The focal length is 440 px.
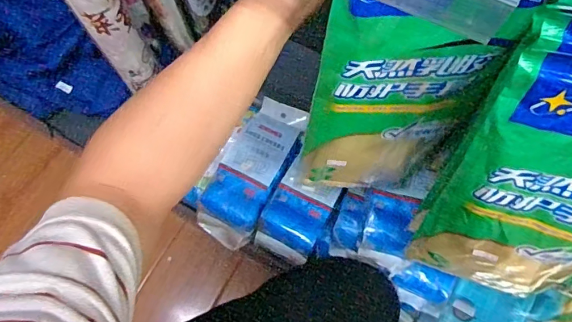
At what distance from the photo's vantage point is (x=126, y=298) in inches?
11.24

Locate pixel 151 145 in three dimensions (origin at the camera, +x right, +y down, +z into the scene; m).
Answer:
(-0.101, -0.012, 0.333)

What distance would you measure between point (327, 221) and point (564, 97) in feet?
1.514

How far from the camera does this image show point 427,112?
0.380 meters

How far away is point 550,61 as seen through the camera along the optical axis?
23.0 cm

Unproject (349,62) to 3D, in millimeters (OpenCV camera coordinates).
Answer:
(47, -73, 321)

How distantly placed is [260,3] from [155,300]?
2.421ft

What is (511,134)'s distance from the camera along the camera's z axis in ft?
0.898

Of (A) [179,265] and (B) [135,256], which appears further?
(A) [179,265]

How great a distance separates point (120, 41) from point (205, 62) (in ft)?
1.146

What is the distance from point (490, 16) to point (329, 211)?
43.9cm

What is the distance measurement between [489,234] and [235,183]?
0.401 m

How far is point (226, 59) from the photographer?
33.4 cm

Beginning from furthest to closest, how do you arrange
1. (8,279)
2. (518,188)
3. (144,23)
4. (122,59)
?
1. (144,23)
2. (122,59)
3. (518,188)
4. (8,279)

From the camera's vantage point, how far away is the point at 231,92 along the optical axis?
349 mm

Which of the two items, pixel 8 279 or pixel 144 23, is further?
pixel 144 23

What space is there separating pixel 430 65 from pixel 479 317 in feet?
1.495

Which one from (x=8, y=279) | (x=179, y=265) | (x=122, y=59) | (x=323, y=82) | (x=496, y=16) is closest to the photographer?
(x=8, y=279)

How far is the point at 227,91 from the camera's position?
0.346 meters

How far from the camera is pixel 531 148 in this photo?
277mm

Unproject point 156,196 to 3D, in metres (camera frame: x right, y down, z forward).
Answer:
(-0.101, 0.027, 0.351)

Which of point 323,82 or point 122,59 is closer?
point 323,82

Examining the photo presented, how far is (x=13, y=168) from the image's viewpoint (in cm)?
101.5
